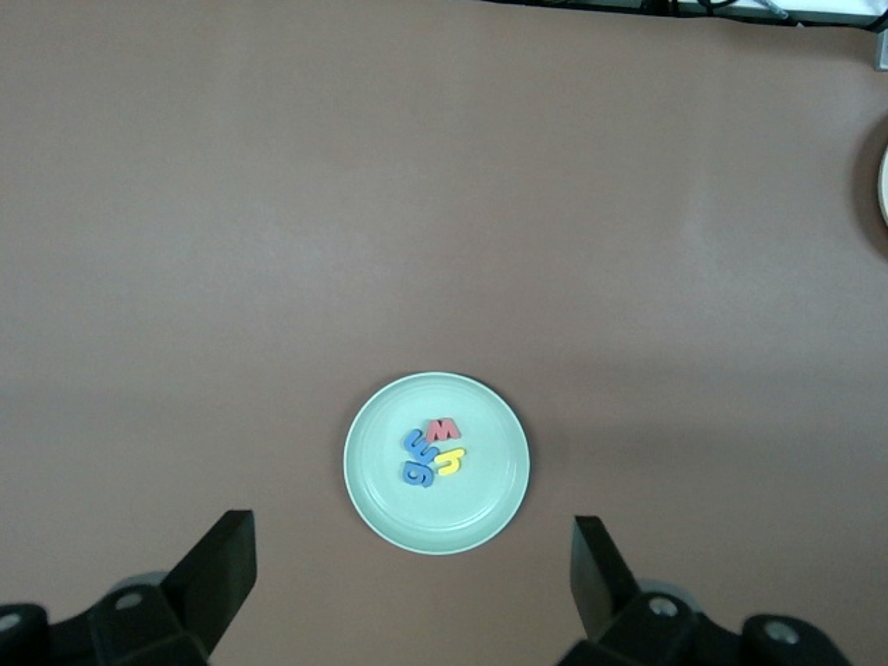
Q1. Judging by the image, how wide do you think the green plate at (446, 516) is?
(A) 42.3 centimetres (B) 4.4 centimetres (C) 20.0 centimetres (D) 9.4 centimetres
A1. (C)

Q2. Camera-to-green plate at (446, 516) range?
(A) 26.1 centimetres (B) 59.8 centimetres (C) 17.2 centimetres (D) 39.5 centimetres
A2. (B)

